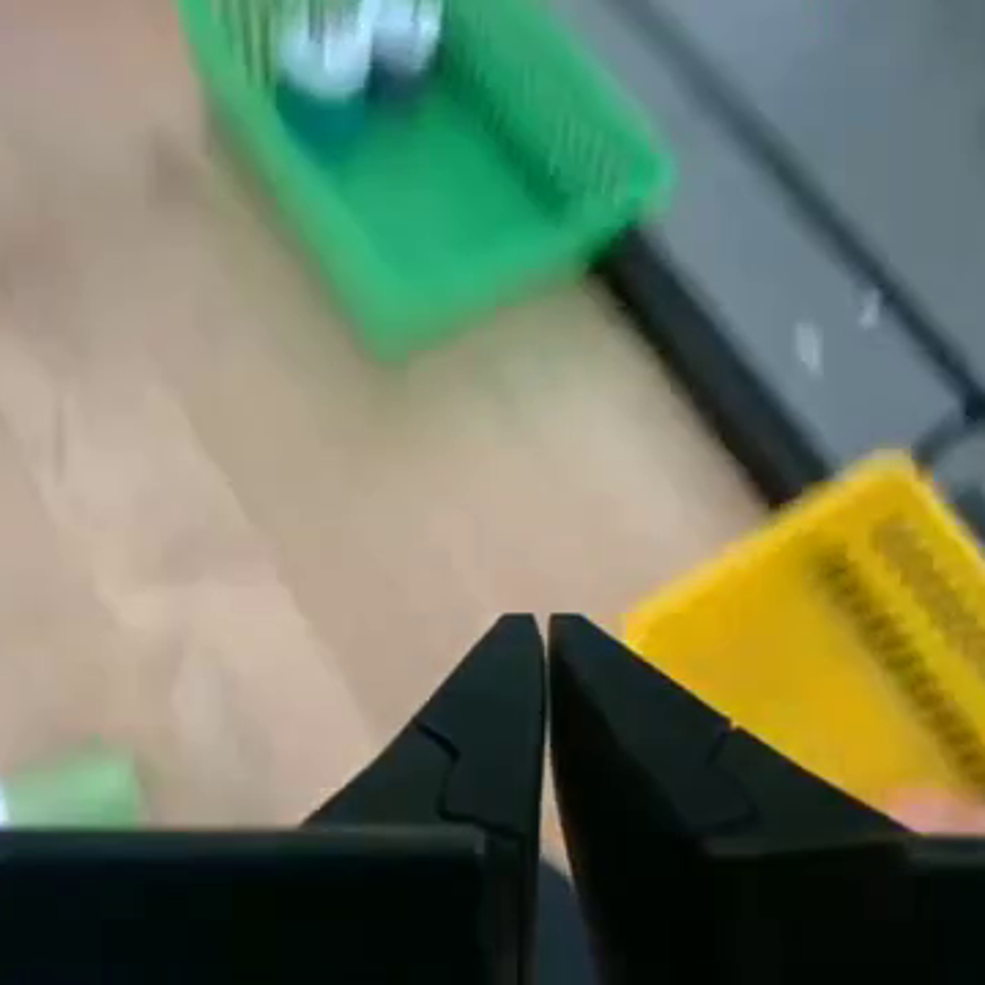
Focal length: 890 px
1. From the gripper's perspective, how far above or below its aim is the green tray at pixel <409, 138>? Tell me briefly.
Looks like 67 millimetres up.
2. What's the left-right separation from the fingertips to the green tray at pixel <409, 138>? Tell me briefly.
Looks like 29 millimetres to the left.
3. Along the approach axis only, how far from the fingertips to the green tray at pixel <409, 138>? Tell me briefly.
It's 273 millimetres.
